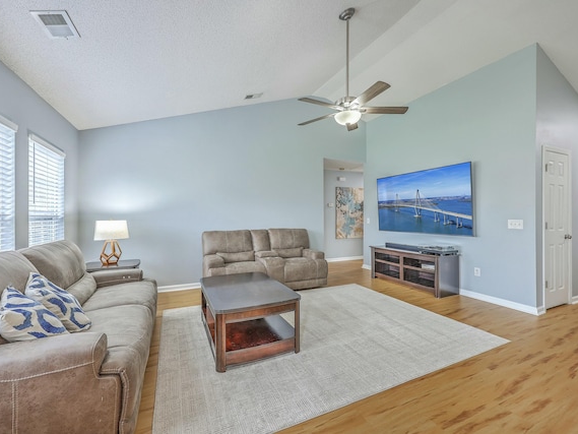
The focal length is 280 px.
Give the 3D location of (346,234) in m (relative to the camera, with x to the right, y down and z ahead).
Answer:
(1.55, 0.46, 7.35)

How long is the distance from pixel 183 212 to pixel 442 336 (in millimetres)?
3961

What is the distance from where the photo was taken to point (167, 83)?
3.30 metres

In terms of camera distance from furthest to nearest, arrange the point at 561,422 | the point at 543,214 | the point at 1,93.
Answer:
1. the point at 543,214
2. the point at 1,93
3. the point at 561,422

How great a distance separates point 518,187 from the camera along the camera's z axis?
342 cm

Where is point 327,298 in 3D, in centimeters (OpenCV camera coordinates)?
(55, 114, 391)

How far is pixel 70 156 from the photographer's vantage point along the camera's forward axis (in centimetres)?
386

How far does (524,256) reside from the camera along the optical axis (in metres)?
3.36

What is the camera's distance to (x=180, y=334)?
283cm

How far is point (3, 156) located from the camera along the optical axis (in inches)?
97.2

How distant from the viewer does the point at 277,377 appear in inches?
80.5

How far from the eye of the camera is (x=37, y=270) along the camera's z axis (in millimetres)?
2145

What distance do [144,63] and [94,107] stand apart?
121cm

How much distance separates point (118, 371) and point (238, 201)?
148 inches

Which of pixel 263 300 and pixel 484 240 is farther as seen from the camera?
pixel 484 240

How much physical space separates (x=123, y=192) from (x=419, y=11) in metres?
4.57

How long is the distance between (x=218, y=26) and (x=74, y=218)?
336cm

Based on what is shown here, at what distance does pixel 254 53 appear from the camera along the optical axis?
10.1 ft

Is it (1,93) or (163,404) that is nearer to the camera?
(163,404)

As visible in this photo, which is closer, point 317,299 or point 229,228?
point 317,299

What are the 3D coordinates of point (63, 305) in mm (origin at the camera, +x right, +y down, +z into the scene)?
(-1460, 574, 1853)

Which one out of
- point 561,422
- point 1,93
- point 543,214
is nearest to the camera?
point 561,422

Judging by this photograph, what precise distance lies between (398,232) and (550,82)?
289cm
